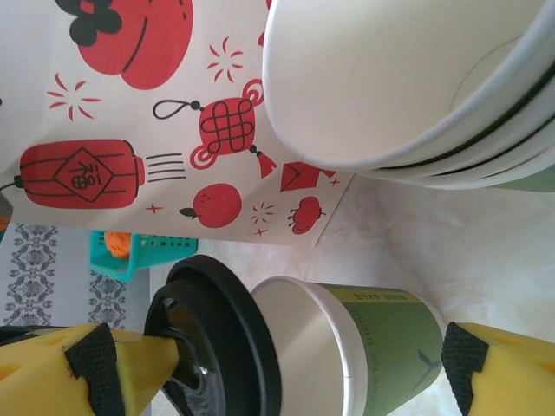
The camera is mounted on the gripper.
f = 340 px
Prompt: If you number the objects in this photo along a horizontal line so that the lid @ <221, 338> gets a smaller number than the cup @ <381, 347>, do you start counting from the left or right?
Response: left

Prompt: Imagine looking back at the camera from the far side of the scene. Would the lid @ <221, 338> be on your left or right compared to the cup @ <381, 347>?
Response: right

